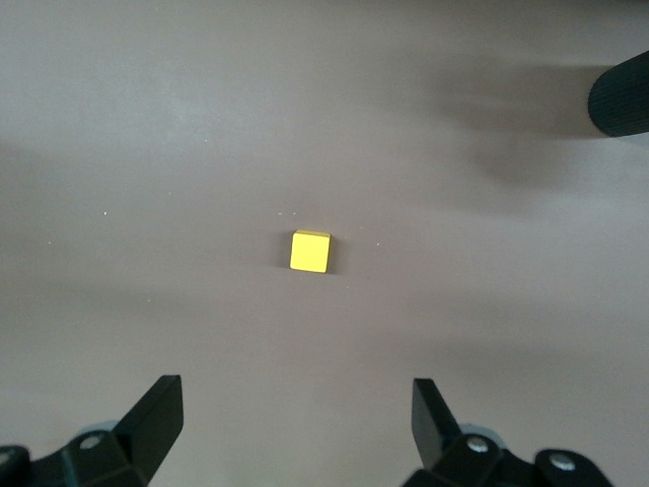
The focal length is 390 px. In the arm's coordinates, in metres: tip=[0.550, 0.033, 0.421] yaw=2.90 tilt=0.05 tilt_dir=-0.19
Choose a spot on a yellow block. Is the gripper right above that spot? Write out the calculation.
Yellow block: at (309, 253)
Going straight down, the gripper lands at: (331, 250)
Offset right in the image ≈ -0.028 m
Offset up in the image ≈ 0.004 m
Image right, in the arm's axes = (cos(yaw), sin(yaw)) = (cos(2.90), sin(2.90)) = (-0.971, 0.239)
Image up, in the arm's axes = (-sin(yaw), cos(yaw)) = (-0.239, -0.971)
Move = offset right × image right + offset up × image up = -0.028 × (-0.971, 0.239) + 0.004 × (-0.239, -0.971) = (0.026, -0.011) m
Goal = tip + move = (0.550, 0.033) + (0.026, -0.011) = (0.576, 0.022) m
Length of the move = √(0.026² + (-0.011)²) = 0.028 m
Lined up (within 0.02 m)? 0.028 ≥ 0.02, so no
